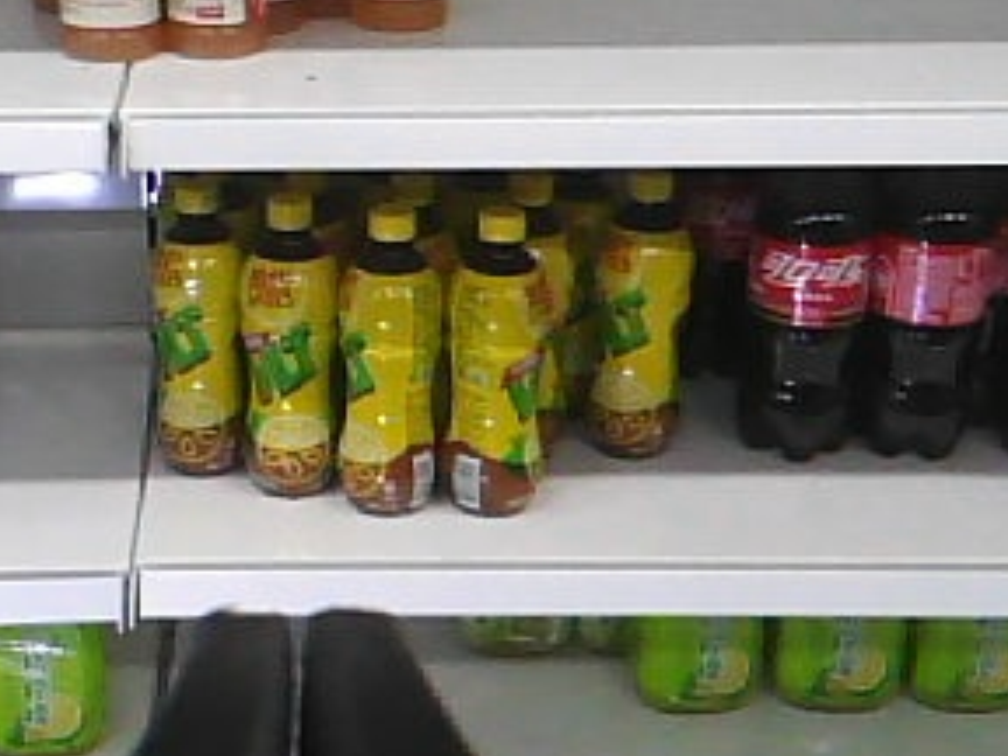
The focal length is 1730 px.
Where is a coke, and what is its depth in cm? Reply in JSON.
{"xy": [810, 236], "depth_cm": 114.0}
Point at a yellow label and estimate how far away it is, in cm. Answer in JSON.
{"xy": [197, 274], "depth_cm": 112.9}
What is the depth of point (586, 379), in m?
1.21
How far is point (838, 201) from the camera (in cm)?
113.9
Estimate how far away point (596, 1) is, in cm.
120.1
